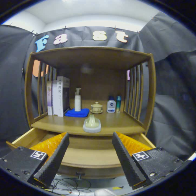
Of the folded blue cloth at (77,113) and the slim teal can at (118,104), the more remote from the camera is the slim teal can.
A straight line from the slim teal can at (118,104) to the folded blue cloth at (77,113) would be 0.306 metres long.
